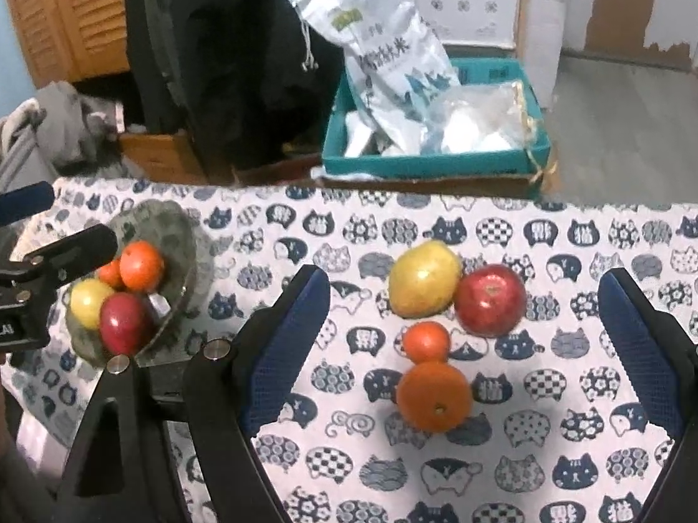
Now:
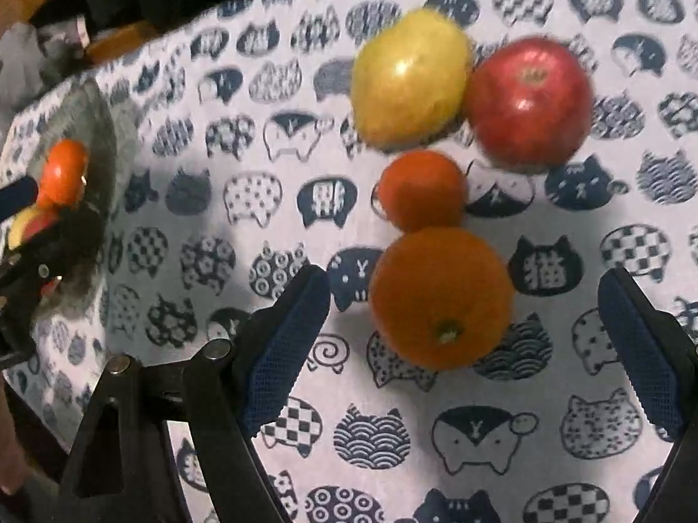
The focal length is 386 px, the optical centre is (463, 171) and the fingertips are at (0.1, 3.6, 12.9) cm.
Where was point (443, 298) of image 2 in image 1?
[439, 389]
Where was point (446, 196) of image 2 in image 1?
[438, 346]
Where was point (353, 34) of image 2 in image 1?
[386, 238]
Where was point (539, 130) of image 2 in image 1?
[492, 318]
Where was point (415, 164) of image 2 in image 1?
[422, 327]
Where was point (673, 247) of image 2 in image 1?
[568, 382]
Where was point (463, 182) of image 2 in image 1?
[448, 339]
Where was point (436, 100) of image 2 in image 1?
[439, 295]
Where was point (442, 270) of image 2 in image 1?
[438, 380]
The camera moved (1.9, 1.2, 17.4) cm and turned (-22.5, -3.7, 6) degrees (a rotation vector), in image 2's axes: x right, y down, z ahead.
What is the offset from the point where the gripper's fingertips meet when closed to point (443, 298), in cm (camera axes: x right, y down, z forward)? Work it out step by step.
Match in image 1: (439, 389)
Lens distortion: too large to triangulate
Depth by eye ≈ 14.2 cm
Right of the camera ≈ -0.8 cm
Down from the camera ≈ 4.9 cm
From the fingertips = (right, down, depth) - fingertips = (-0.8, 4.9, 14.2) - (0.1, 3.6, 12.9) = (-0.9, 1.3, 1.3) cm
Between the fingers? maybe
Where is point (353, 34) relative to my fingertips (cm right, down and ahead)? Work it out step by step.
Match in image 1: (386, 238)
Lens distortion: too large to triangulate
Depth by eye ≈ 25.9 cm
Right of the camera ≈ -8.0 cm
Down from the camera ≈ -9.9 cm
From the fingertips = (right, down, depth) - fingertips = (-8.0, -9.9, 25.9) - (0.1, 3.6, 12.9) = (-8.1, -13.5, 13.0) cm
Between the fingers? no
